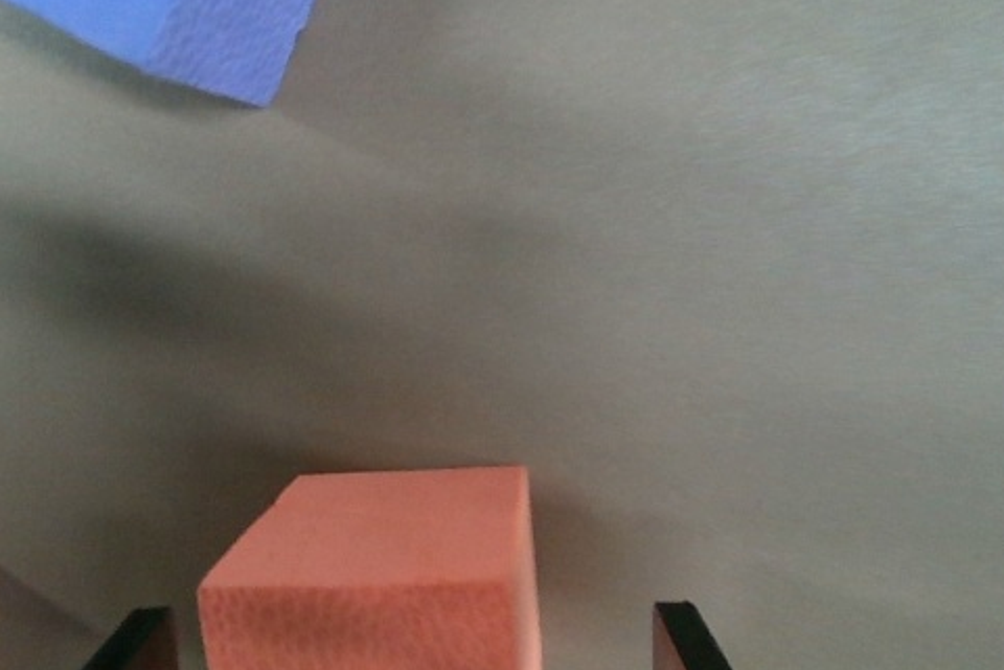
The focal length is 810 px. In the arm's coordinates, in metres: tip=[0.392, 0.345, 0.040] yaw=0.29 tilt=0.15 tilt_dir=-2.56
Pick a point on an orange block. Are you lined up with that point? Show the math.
Orange block: pixel (371, 631)
Going straight down, the gripper lands at: (418, 616)
Gap right in the image ≈ -0.005 m
Gap up in the image ≈ 0.009 m
Image right, in the arm's axes = (cos(yaw), sin(yaw)) = (cos(0.29), sin(0.29)) = (0.958, 0.286)
Image up, in the arm's axes = (-sin(yaw), cos(yaw)) = (-0.286, 0.958)
Move = gap right × image right + gap up × image up = -0.005 × (0.958, 0.286) + 0.009 × (-0.286, 0.958) = (-0.007, 0.007) m
New position = tip + move = (0.392, 0.345) + (-0.007, 0.007) = (0.385, 0.352) m
Distance to move = √((-0.007)² + 0.007²) = 0.010 m
Lined up (within 0.02 m)? 0.010 < 0.02, so yes
